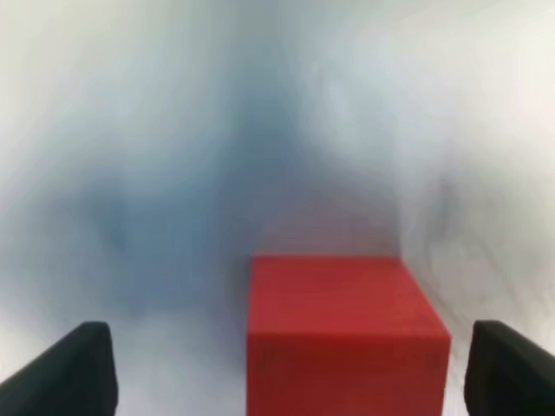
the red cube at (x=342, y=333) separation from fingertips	1.1 cm
